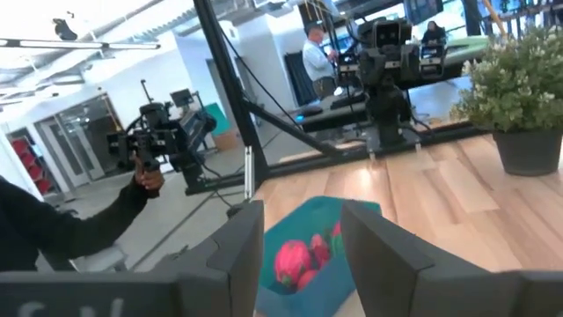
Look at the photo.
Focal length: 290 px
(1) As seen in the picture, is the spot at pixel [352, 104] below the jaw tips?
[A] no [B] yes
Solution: A
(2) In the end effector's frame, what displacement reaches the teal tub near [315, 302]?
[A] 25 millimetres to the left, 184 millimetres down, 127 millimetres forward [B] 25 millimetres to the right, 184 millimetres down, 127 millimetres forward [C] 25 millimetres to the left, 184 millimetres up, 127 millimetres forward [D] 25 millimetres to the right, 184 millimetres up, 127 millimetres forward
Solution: B
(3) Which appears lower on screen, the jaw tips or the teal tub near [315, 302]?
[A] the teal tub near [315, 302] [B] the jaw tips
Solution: A
